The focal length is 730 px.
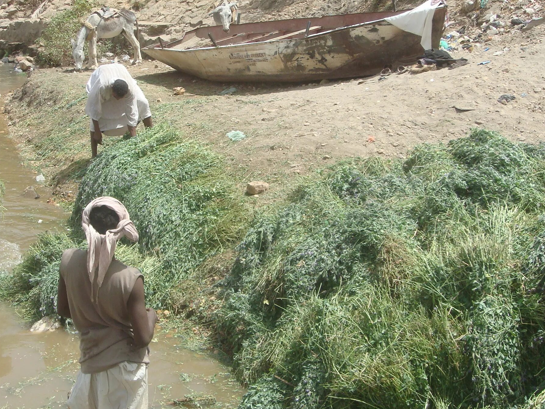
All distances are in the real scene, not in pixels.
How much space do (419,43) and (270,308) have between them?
5825 millimetres

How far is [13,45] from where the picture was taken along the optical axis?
1982 centimetres

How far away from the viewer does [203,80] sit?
1157cm

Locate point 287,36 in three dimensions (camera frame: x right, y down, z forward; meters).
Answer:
(0.22, -2.51, 10.88)

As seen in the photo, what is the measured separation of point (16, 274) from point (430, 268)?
3.36m

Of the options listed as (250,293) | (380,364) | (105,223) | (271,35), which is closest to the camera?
(105,223)

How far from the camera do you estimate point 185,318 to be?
5.34m

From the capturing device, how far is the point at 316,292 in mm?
4537

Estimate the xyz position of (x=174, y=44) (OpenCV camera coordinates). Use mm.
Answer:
(-1853, -3032, 13583)

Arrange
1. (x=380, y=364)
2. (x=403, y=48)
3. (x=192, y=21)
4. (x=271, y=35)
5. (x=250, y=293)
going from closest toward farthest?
(x=380, y=364), (x=250, y=293), (x=403, y=48), (x=271, y=35), (x=192, y=21)

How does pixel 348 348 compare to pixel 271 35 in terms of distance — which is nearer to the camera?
pixel 348 348

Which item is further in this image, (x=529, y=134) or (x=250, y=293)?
(x=529, y=134)

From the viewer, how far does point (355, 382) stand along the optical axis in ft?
12.4

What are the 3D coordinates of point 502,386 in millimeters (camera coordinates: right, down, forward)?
(1079, 856, 3565)

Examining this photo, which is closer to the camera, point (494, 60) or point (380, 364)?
point (380, 364)

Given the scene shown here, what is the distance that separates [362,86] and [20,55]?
12880mm

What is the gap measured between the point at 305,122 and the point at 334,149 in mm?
882

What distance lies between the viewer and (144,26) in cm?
1629

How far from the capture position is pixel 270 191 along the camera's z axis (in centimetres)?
616

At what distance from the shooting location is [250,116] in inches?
322

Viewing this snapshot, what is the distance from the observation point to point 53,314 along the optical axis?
5226mm

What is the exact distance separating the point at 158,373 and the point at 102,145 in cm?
416

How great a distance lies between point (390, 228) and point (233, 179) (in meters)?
2.29
